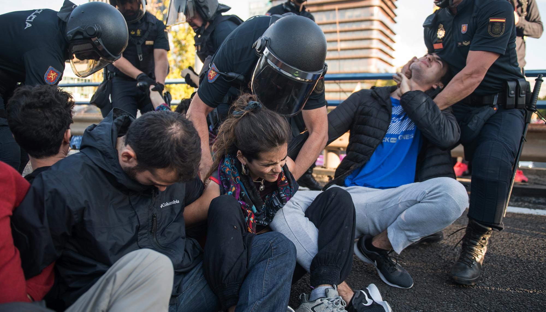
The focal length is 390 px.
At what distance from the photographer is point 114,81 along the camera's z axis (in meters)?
3.55

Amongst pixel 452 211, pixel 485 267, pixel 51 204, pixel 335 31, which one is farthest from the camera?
pixel 335 31

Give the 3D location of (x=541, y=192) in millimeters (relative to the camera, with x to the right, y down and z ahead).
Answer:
(2902, 392, 4164)

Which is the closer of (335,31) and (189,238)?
(189,238)

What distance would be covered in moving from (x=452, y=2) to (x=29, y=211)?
2684 mm

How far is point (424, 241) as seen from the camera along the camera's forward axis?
2.70 metres

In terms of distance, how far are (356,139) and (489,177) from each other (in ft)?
2.67

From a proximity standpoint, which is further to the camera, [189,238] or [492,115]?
[492,115]

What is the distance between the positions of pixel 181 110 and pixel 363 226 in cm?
175

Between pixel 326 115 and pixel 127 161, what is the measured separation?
141 cm

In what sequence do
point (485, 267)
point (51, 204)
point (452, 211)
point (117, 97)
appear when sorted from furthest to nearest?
point (117, 97), point (485, 267), point (452, 211), point (51, 204)

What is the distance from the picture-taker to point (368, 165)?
253 cm

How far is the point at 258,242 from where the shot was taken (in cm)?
167

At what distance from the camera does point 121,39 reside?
2.53 metres

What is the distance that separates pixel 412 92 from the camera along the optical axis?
8.14 feet

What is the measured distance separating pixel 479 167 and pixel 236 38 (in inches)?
65.9

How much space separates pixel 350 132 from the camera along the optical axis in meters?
2.67

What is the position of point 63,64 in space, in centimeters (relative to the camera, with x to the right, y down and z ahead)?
(-127, -55, 233)

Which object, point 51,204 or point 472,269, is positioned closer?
point 51,204

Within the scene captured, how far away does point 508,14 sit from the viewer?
241 cm

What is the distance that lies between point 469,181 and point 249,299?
4.02 metres

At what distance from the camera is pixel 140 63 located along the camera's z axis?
362cm

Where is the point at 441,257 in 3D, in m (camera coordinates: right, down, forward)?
(1.09, 0.66, 2.50)
